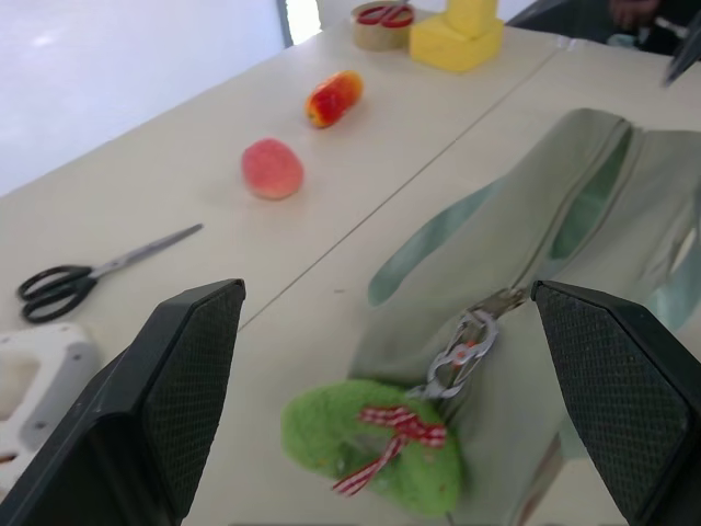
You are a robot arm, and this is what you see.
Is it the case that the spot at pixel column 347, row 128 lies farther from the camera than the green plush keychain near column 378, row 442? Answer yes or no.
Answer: Yes
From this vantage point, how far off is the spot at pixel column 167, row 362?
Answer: ~64 mm
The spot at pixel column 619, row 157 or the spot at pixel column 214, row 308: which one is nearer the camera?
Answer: The spot at pixel column 214, row 308
